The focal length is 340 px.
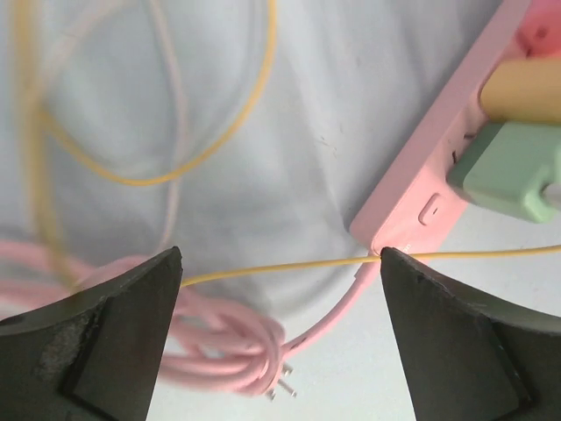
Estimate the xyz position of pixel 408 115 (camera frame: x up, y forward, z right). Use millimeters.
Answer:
(57, 211, 80)

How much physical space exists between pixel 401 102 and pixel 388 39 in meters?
0.036

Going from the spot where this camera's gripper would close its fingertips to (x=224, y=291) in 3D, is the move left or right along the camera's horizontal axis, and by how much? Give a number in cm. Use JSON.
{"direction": "left", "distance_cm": 3.2}

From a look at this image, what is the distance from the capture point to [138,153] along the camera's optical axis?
0.591ft

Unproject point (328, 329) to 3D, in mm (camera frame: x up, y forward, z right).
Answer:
(-76, 211, 30)

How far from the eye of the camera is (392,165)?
211mm

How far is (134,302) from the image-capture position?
0.104 metres

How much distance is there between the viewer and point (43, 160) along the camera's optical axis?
0.170 meters

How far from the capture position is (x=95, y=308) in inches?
3.27

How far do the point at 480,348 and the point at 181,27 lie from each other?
0.184 metres

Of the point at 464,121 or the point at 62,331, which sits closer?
the point at 62,331

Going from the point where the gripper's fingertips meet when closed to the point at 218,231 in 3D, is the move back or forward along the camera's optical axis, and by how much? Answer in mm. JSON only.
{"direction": "forward", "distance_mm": 48}

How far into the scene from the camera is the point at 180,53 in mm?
175

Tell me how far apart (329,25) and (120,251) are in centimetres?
17.0

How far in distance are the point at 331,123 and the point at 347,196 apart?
4.5cm

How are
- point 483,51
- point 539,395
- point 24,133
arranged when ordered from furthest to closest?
point 483,51 > point 24,133 > point 539,395

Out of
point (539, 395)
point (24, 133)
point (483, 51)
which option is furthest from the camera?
point (483, 51)

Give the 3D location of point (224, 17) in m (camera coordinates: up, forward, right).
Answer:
(0.098, 0.177, -0.029)

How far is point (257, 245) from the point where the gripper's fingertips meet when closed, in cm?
5.7

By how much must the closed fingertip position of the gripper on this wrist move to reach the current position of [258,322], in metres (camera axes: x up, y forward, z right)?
(-0.043, 0.030, -0.010)

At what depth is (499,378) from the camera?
0.065m

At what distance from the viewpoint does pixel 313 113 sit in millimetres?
197

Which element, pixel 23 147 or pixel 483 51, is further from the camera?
pixel 483 51

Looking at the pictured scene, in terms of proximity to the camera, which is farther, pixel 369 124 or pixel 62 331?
pixel 369 124

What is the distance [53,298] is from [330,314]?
156mm

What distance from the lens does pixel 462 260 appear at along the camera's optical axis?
24.3 centimetres

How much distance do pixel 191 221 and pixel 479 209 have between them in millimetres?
195
